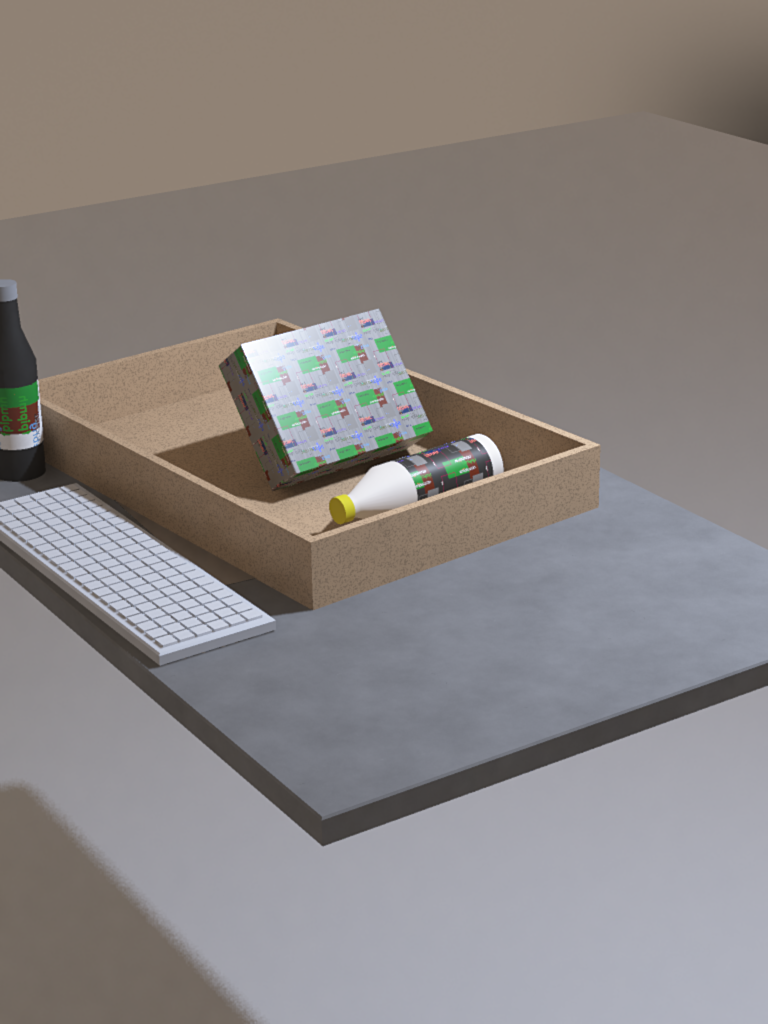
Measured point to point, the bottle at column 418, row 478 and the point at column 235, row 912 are 1.24m apart.
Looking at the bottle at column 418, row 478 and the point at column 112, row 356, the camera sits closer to the bottle at column 418, row 478.
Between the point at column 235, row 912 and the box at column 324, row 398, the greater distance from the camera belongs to the point at column 235, row 912.
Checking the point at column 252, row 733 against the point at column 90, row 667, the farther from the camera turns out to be the point at column 90, row 667.
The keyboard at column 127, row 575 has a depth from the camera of 2.11m.
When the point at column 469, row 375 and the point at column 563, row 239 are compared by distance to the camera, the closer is the point at column 469, row 375.
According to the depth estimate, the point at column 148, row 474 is 2.26m from the camera.
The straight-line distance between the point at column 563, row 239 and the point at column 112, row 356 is 1.74m.
